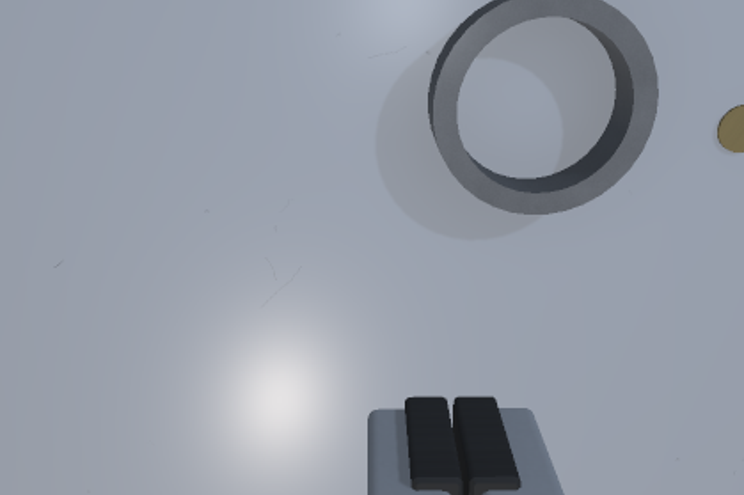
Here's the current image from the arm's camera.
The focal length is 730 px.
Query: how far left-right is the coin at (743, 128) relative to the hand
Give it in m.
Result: 0.162 m right
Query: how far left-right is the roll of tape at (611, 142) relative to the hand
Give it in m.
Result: 0.098 m right
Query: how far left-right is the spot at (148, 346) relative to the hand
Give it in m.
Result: 0.127 m left
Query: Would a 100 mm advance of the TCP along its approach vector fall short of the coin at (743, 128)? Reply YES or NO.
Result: YES
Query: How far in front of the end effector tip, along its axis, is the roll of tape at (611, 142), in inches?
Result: 9.6 in
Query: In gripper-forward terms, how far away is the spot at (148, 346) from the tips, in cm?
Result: 25.7 cm
